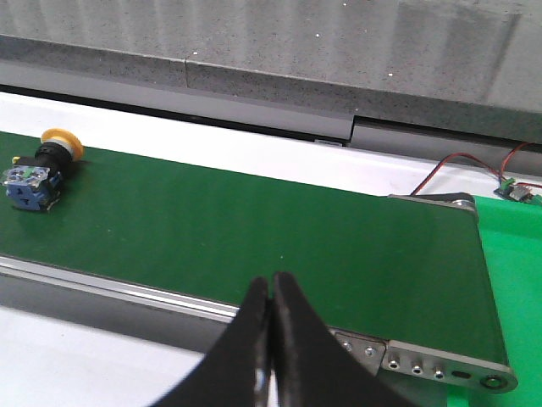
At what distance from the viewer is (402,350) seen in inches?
10.63

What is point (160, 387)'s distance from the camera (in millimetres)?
314

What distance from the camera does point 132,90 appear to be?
60.2cm

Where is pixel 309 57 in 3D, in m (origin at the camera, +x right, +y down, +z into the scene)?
(0.057, -0.188, 0.579)

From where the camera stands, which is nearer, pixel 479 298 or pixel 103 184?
pixel 479 298

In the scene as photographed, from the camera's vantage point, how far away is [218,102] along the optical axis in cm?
58.7

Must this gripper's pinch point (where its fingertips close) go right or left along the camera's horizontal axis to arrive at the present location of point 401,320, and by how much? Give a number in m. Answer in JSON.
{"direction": "right", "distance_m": 0.088}

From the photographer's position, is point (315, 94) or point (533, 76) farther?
point (533, 76)

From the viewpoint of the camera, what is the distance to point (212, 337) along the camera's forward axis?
320 mm

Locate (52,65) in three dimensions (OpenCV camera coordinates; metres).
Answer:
(-0.306, -0.181, 0.596)

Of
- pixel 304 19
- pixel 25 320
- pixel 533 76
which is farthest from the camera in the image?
pixel 304 19

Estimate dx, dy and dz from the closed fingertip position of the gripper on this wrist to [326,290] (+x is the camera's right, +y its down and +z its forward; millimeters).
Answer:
(39, 38, 188)

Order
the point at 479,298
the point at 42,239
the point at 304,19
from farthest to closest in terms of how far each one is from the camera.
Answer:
the point at 304,19
the point at 42,239
the point at 479,298

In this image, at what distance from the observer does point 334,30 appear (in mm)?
671

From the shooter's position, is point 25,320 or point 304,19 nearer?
point 25,320

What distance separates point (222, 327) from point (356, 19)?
605mm

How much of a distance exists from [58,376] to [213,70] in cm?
38.3

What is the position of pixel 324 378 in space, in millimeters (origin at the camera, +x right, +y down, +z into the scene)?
(9, 29, 67)

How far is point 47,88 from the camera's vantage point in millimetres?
632

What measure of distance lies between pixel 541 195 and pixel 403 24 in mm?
374

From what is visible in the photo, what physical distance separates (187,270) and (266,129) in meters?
0.332

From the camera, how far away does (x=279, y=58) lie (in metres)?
0.567

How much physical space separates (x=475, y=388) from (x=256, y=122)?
423mm

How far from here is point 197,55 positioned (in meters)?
0.560

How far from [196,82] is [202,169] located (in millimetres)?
197

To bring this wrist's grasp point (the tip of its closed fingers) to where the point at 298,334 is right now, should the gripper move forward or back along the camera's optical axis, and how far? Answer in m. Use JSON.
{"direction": "back", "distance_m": 0.035}

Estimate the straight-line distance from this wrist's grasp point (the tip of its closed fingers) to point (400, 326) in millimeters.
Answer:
196
